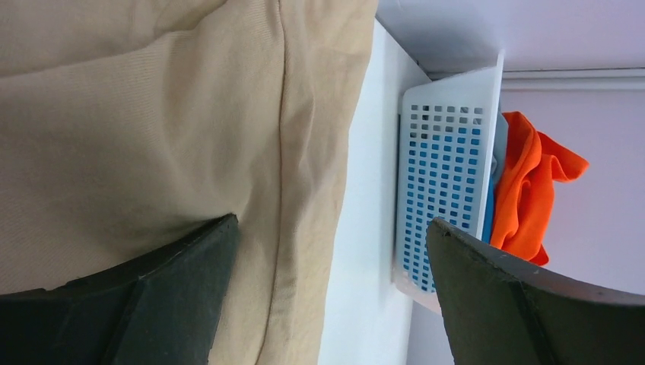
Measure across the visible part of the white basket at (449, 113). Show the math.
Actual size ≈ 10.5 cm
Edges: (398, 175), (487, 185)
Apparent size = sqrt((487 - 398)^2 + (185 - 175)^2) = 90 px
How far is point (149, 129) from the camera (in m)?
0.102
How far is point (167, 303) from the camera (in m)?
0.089
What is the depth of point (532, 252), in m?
0.369
